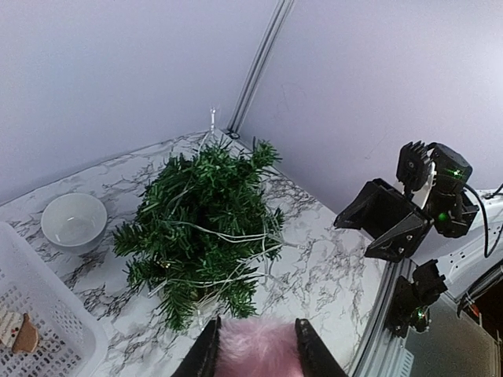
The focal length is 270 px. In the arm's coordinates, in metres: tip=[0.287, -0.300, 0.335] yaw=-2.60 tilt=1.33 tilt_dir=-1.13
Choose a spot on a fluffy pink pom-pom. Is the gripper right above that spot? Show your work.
Fluffy pink pom-pom: at (257, 345)
Where the gripper would land: (259, 331)
Error right in the picture ≈ -0.006 m
Error up in the picture ≈ -0.010 m
Picture right, in the arm's axes = (cos(yaw), sin(yaw)) = (cos(-2.60), sin(-2.60)) = (-0.857, -0.516)
Picture up, in the arm's axes = (-sin(yaw), cos(yaw)) = (0.516, -0.857)
Move = error right · picture right + error up · picture up = -0.006 · (-0.857, -0.516) + (-0.010) · (0.516, -0.857) = (0.000, 0.012) m
Target = tip + move = (0.287, -0.300) + (0.000, 0.012) = (0.287, -0.288) m
Length of the move = √(0.000² + 0.012²) = 0.012 m
Lined up (within 0.02 m)? 0.012 < 0.02, so yes
